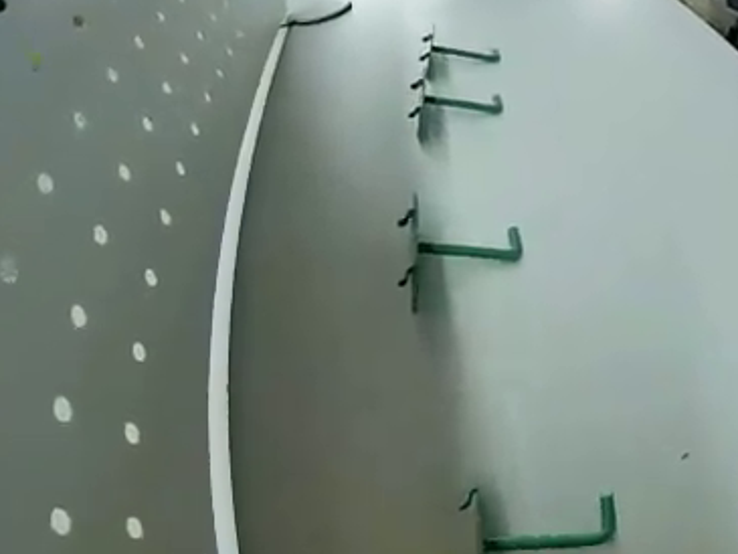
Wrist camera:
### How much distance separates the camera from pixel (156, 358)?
About 12.4 centimetres.

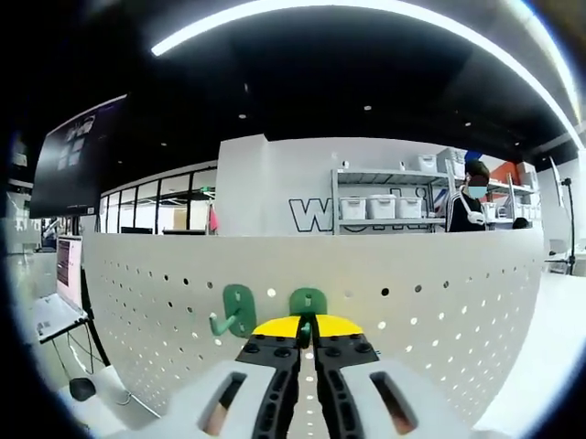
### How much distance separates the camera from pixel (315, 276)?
About 12.2 centimetres.

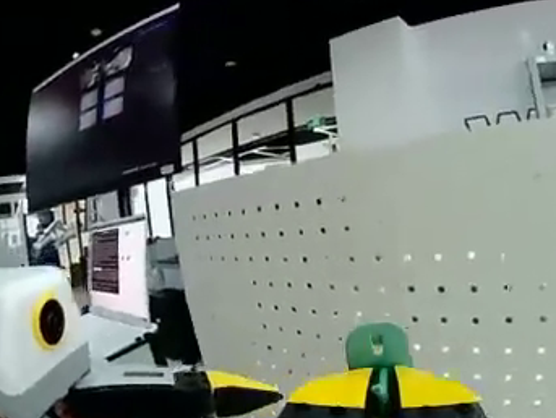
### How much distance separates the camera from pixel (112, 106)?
About 66.6 centimetres.

